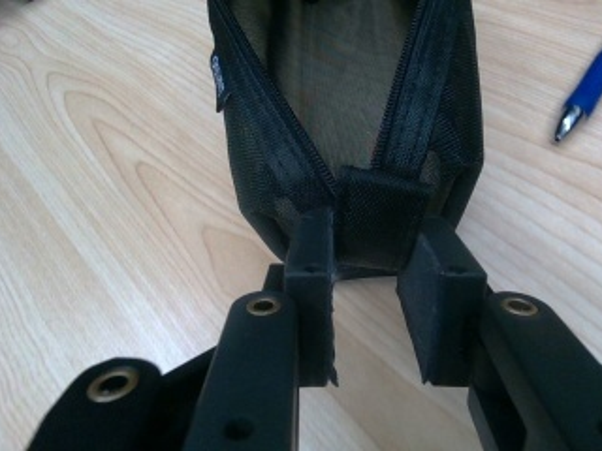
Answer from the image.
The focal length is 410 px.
Tell me whether the pen at pixel (601, 79) is closer to the camera than the spot at pixel (8, 55).
Yes.
Estimate the distance between the camera and the spot at pixel (260, 117). Tell me briefly.
It's roughly 99 mm from the lens.
Report the depth value at the spot at pixel (98, 294). Tell me briefly.
It's 178 mm away.
Depth of the spot at pixel (475, 346) from the viewer? Tell me briefly.
Close to 76 mm.
Which is at a greater distance from the camera, the spot at pixel (478, 188) or the spot at pixel (418, 389)? Tell me briefly.
Farther: the spot at pixel (478, 188)
Say the depth of the spot at pixel (475, 217). Tell me briefly.
Approximately 158 mm.
